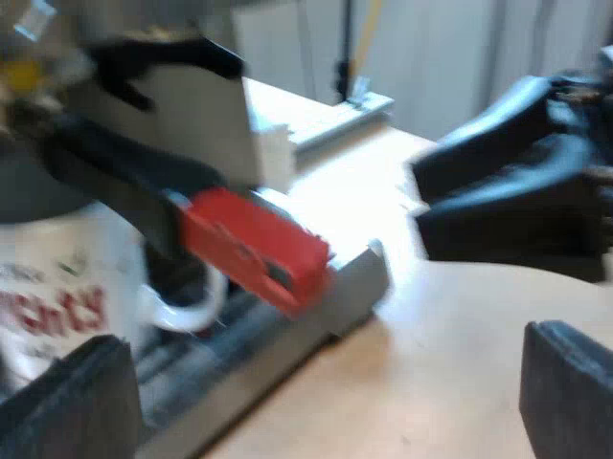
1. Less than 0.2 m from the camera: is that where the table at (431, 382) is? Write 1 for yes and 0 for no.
0
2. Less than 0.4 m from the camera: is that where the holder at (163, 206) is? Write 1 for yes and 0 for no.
1
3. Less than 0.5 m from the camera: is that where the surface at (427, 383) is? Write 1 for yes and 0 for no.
1
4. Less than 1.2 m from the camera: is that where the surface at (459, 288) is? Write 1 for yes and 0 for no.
1
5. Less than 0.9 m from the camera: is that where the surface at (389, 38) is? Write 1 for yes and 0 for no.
0
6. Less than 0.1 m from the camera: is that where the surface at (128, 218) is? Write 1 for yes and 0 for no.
0
